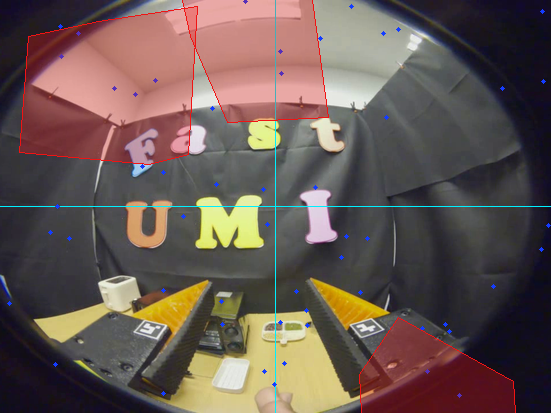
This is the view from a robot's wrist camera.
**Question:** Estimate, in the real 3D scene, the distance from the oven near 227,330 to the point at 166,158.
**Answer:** ~109.1 centimeters

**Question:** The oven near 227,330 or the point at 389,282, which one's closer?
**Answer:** The oven near 227,330

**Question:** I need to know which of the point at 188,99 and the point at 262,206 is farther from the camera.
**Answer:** The point at 188,99

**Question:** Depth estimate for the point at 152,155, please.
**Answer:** ~94.0 centimeters

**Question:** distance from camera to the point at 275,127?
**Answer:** ~107.2 centimeters

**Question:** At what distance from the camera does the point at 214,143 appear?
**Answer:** ~102.8 centimeters

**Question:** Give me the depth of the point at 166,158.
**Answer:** ~97.1 centimeters

